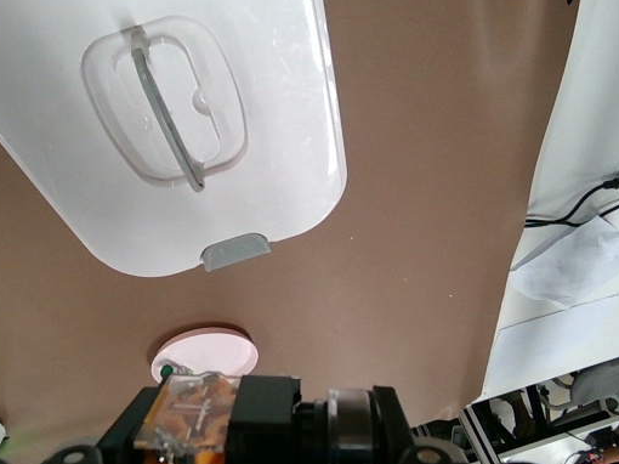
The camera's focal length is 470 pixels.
Is it the spot at pixel [534, 103] or the switch located at [200, 425] that's closer to the camera?
1: the switch located at [200, 425]
2: the spot at pixel [534, 103]

1: the switch located at [200, 425]

From the viewpoint of this shot, is the spot at pixel [335, 125] under 80 centimetres away?
1: Yes
2: No

1: Yes

quick q: the spot at pixel [328, 382] under 50 centimetres from the cam?
1: Yes
2: No

2: No

What is the distance between the switch located at [200, 425] and the spot at pixel [335, 125], measured point to point?
1: 29.7 centimetres
2: 6.3 centimetres
3: 13.6 centimetres
4: 2.9 centimetres

1: 29.7 centimetres

